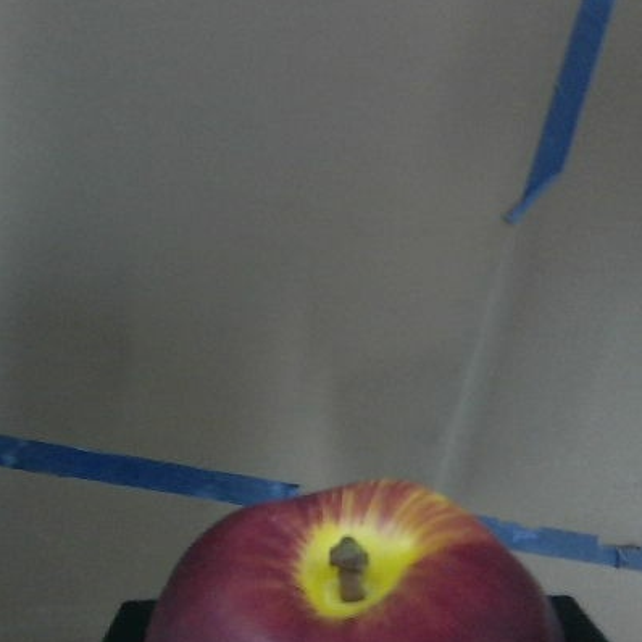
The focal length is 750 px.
| EE-frame vertical error the apple (cm; positive means down) | -1.3 |
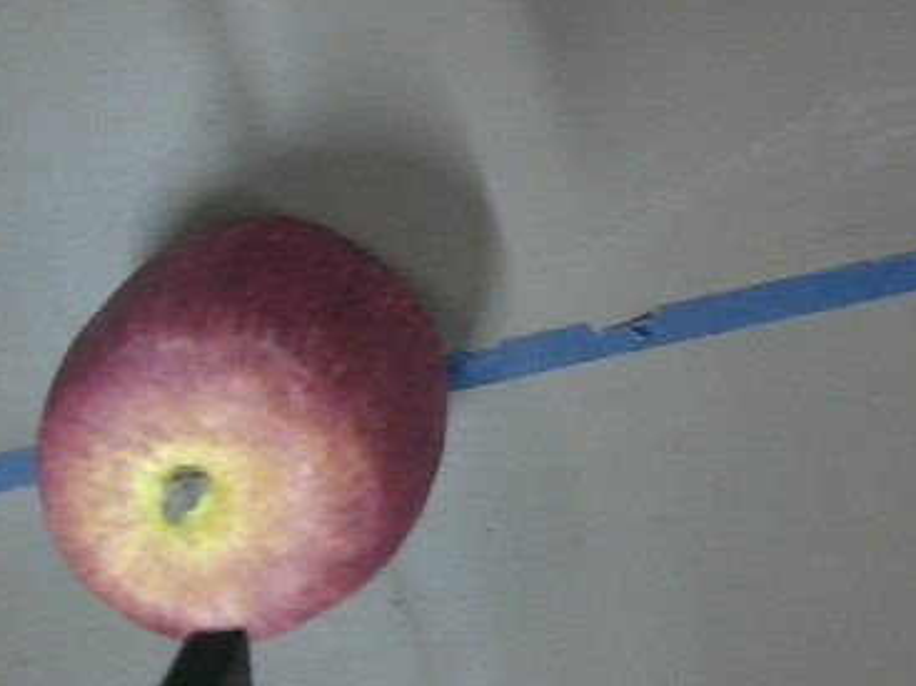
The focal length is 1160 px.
| EE-frame vertical error the apple (cm; use signs: + is down) | -1.5 |
